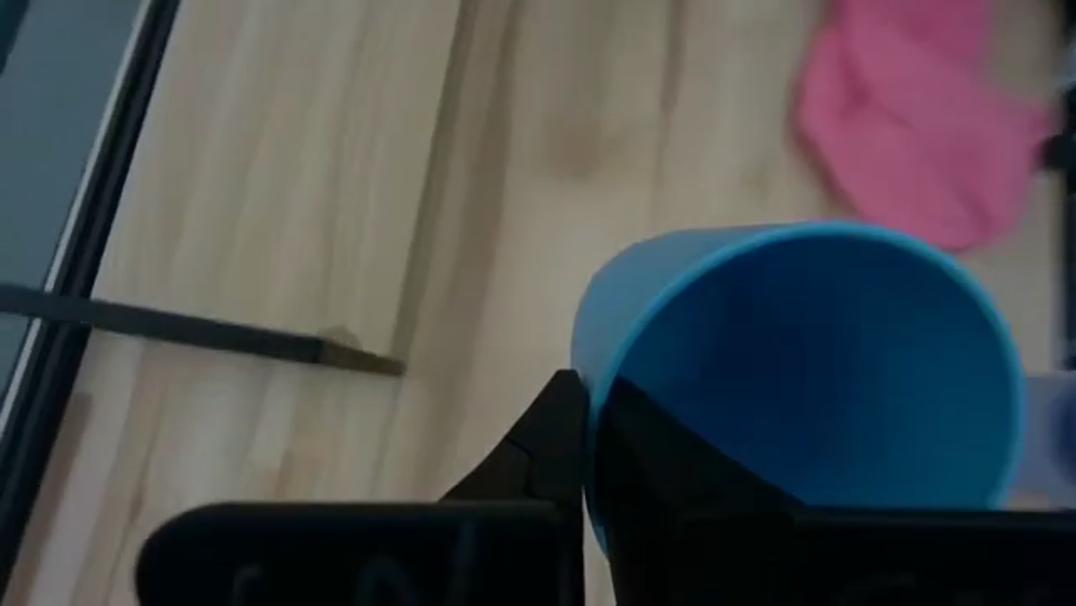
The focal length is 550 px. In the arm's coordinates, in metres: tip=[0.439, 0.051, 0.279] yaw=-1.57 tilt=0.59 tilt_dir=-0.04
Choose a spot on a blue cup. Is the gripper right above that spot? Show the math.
Blue cup: at (809, 335)
Going straight down, the gripper lands at: (545, 434)
Error right in the image: about 0.062 m
Error up in the image: about 0.021 m
Image right, in the arm's axes = (cos(yaw), sin(yaw)) = (cos(-1.57), sin(-1.57)) = (0.001, -1.000)
Image up, in the arm's axes = (-sin(yaw), cos(yaw)) = (1.000, 0.001)
Move = error right * image right + error up * image up = 0.062 * (0.001, -1.000) + 0.021 * (1.000, 0.001) = (0.021, -0.062) m
New position = tip + move = (0.439, 0.051) + (0.021, -0.062) = (0.460, -0.011) m
Distance to move = sqrt(0.021^2 + (-0.062)^2) = 0.065 m
Lined up (within 0.02 m)? 0.065 >= 0.02, so no
